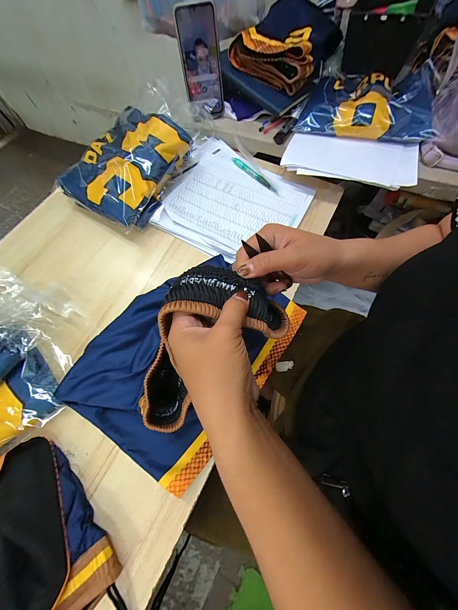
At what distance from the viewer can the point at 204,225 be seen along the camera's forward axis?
0.455 m

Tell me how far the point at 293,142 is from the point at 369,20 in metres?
0.272

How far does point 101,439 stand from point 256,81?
768 mm

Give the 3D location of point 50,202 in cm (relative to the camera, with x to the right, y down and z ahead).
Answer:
(-41.5, -23.7, 50.7)

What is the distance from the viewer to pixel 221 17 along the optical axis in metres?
0.508

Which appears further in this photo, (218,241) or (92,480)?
(218,241)

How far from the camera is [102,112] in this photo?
4.849ft

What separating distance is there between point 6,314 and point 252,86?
0.694 meters

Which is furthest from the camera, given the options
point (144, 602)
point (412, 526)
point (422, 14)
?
point (422, 14)

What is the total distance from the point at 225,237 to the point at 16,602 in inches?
21.73

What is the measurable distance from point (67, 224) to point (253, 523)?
0.596m

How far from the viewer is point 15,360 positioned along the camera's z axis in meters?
0.340

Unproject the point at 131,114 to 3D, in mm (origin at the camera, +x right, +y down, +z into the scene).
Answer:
(-208, -405, 462)

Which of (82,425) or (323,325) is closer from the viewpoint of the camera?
(82,425)

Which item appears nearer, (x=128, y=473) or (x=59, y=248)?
(x=128, y=473)

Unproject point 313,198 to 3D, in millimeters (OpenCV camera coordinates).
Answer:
(184, -232, 476)

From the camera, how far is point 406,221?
0.628 m

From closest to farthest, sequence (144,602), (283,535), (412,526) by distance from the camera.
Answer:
1. (283,535)
2. (412,526)
3. (144,602)

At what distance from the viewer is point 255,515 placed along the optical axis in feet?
0.455

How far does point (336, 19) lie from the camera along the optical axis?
52.6 centimetres

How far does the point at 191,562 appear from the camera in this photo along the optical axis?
75.2 cm

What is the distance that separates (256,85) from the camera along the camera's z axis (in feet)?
1.617

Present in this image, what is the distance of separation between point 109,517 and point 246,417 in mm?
316
